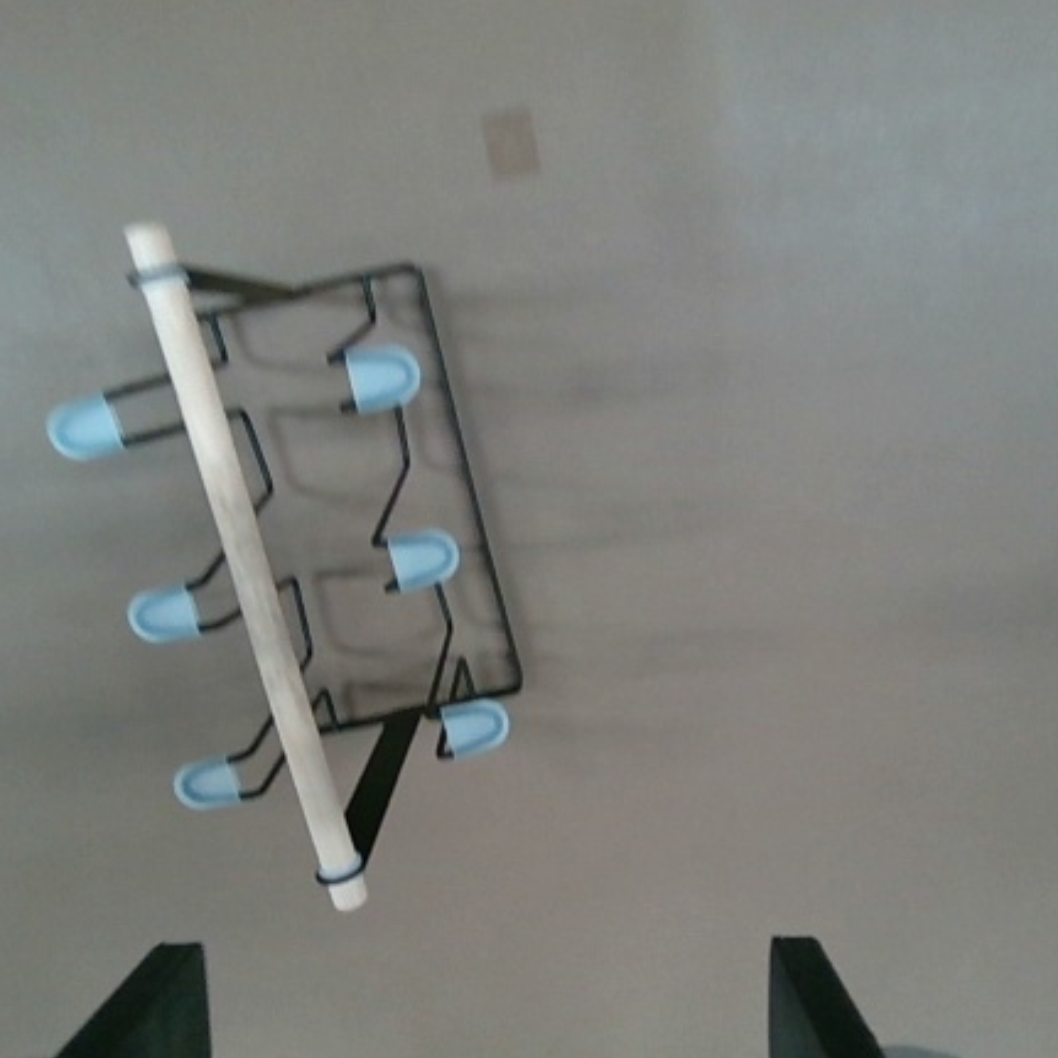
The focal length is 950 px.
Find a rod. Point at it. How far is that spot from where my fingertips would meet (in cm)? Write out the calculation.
Where the fingertips would meet: pixel (492, 957), depth ≈ 16.4 cm
Rod: pixel (241, 568), depth ≈ 31.2 cm
Forward = object depth - fingertip depth = 31.2 - 16.4 = 14.8 cm
Right of the fingertips ≈ -9.2 cm
Down from the fingertips ≈ -7.2 cm
Distance = sqrt(forward^2 + right^2 + down^2) = sqrt(14.8^2 + (-9.2)^2 + (-7.2)^2) = 18.9 cm
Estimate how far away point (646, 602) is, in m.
0.509
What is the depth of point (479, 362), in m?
0.475
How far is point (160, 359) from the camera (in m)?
0.474
